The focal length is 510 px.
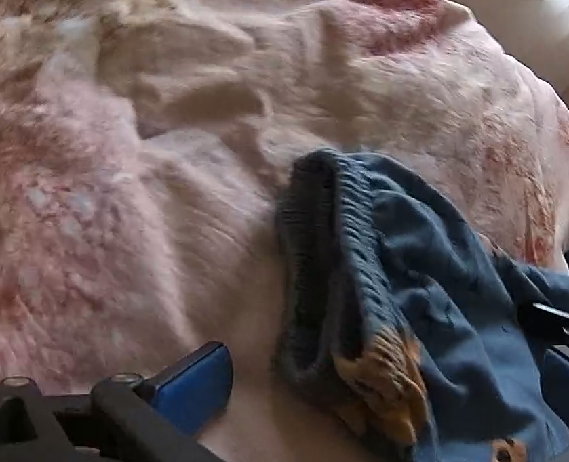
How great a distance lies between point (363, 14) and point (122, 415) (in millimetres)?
257

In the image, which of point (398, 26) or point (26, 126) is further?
point (398, 26)

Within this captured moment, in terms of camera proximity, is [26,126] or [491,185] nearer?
[26,126]

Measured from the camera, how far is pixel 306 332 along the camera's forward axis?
0.159m

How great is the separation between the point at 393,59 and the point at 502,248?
0.126 meters

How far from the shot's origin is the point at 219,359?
0.436 ft

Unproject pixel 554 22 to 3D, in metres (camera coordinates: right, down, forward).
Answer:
(0.887, -0.724, 1.427)

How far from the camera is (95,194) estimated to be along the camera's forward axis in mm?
143

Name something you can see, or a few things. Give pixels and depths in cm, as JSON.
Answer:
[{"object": "pants", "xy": [436, 301], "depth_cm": 16.8}, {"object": "bedspread", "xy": [76, 164], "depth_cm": 14.4}]

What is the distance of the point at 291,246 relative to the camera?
17.4 centimetres

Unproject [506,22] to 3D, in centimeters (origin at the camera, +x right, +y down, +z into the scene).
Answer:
(72.4, -71.9, 148.3)

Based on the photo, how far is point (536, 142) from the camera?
35.3 cm

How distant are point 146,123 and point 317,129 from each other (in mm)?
84

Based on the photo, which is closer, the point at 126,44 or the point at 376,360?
the point at 376,360

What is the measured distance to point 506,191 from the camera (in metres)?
0.295

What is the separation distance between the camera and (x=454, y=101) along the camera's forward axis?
30.0cm

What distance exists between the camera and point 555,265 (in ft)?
0.957

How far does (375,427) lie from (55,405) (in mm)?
95
